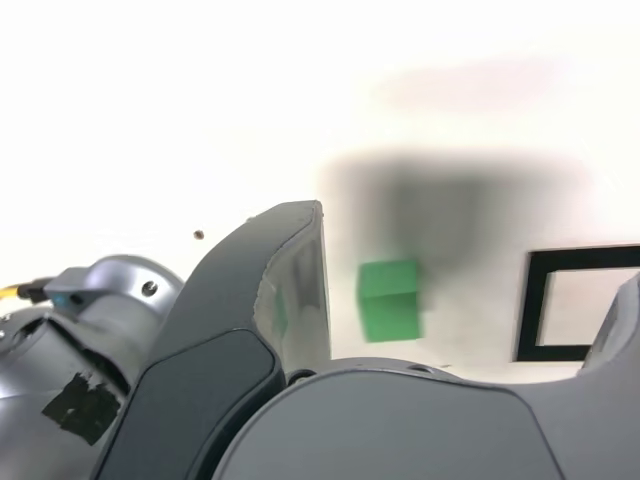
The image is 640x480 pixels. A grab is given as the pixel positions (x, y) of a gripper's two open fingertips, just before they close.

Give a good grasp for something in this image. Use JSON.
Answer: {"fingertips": [[349, 294], [434, 286]]}

